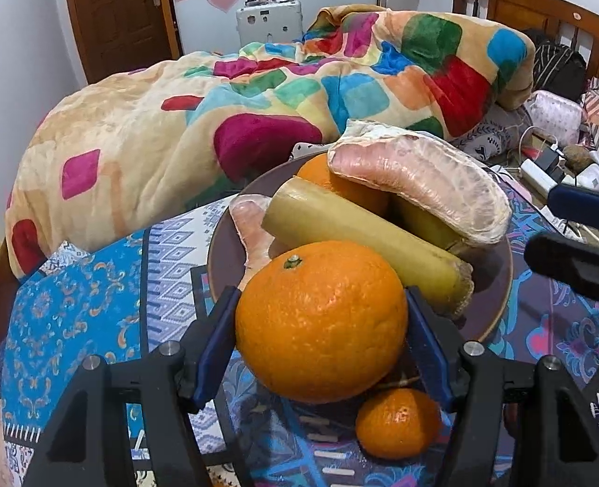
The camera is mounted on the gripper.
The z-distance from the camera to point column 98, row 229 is 14.2 inches.
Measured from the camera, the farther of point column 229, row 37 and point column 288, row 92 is point column 229, row 37.
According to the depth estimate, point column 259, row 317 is 3.6 inches from the camera.
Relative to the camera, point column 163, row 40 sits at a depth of 68.0 inches.
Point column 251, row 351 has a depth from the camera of 3.6 inches.
